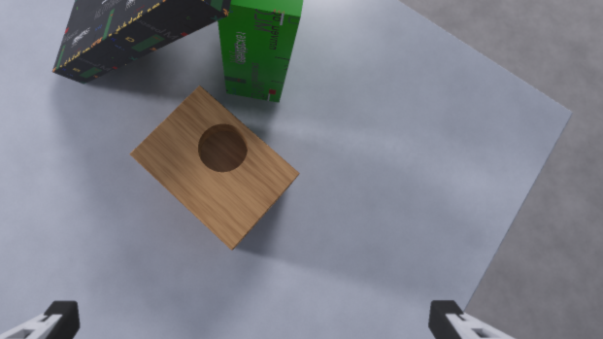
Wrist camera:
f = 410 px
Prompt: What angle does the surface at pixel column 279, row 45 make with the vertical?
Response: 0°

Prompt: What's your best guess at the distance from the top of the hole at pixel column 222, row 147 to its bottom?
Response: 19 mm

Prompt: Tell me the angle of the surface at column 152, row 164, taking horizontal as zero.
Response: 0°

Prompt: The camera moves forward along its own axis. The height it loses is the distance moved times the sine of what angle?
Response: 77°

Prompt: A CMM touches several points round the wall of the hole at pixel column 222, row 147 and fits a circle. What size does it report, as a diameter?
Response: 34 mm

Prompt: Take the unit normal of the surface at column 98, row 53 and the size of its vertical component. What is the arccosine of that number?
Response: 90°

